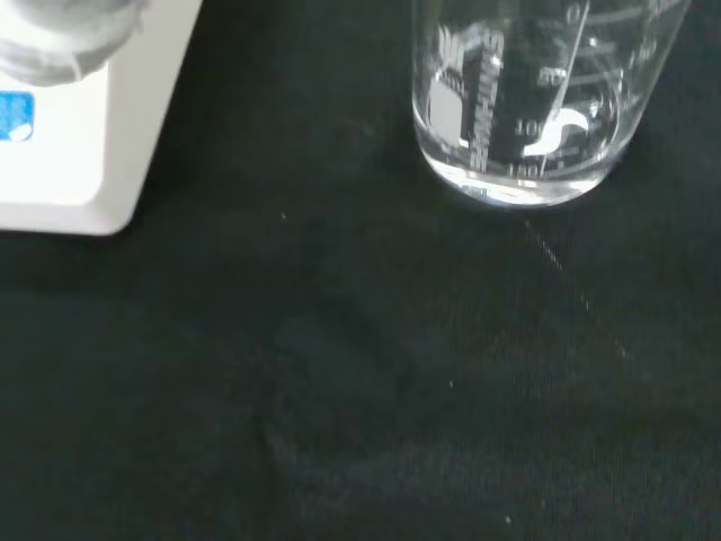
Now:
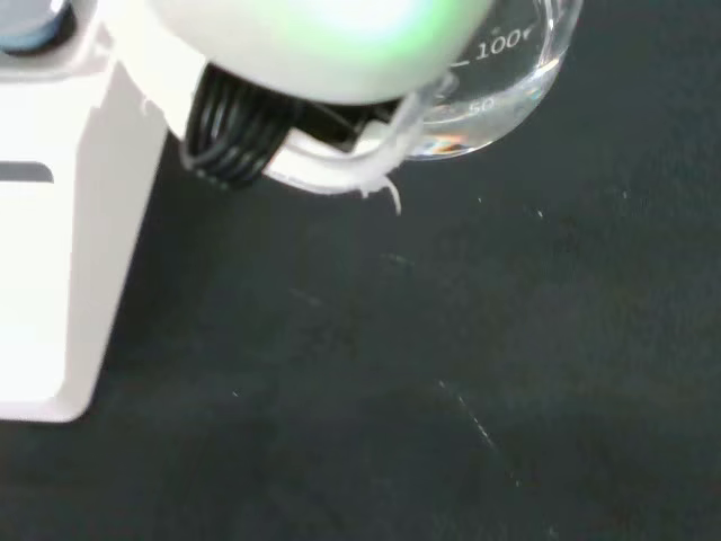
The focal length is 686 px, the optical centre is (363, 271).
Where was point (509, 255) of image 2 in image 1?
hidden
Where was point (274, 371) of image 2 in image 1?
[321, 192]
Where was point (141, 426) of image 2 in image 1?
[183, 243]
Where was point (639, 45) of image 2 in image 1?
out of view
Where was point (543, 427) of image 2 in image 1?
[617, 249]
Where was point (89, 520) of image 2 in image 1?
[131, 330]
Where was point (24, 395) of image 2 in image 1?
[59, 198]
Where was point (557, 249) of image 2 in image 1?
hidden
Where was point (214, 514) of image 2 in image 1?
[260, 328]
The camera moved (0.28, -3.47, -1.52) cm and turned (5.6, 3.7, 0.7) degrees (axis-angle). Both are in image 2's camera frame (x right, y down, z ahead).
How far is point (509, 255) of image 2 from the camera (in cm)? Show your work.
In image 1: hidden, so can't triangulate
Depth: about 24.0 cm
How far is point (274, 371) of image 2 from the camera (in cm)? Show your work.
In image 1: (321, 192)
Lens distortion: small
With the camera's turn undone = (321, 192) rotated by (-5.6, -3.7, -0.7) degrees = (276, 260)
Parallax in y = 260 - 371 = -111 px
Pixels from centre = 260 - 271 = -11 px
Depth = (focal length * move down - pixels from centre * move ahead) / parallax = (686 * (-3.47) - (-11) * (-1.52)) / (-111) = (-2380.42 - 16.72) / (-111) = -2397.14 / (-111) = 21.6 cm
